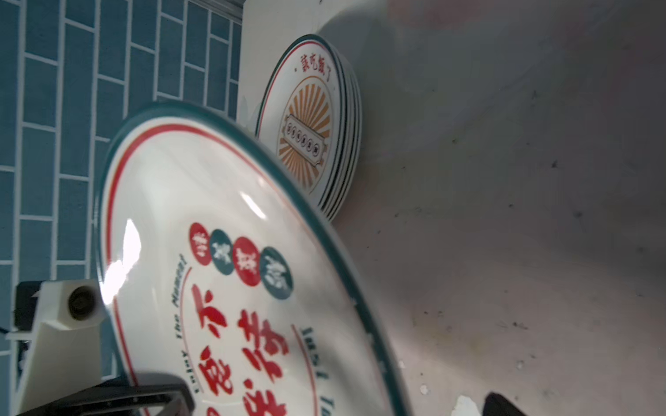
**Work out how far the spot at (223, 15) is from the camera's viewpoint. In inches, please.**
approx. 24.2 in

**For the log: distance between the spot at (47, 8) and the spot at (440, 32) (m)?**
approx. 0.574 m

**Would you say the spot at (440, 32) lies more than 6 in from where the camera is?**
yes

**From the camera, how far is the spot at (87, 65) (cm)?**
approx. 49.4 cm

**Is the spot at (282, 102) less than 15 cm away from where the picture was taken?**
no

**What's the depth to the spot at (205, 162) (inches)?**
approx. 4.2 in

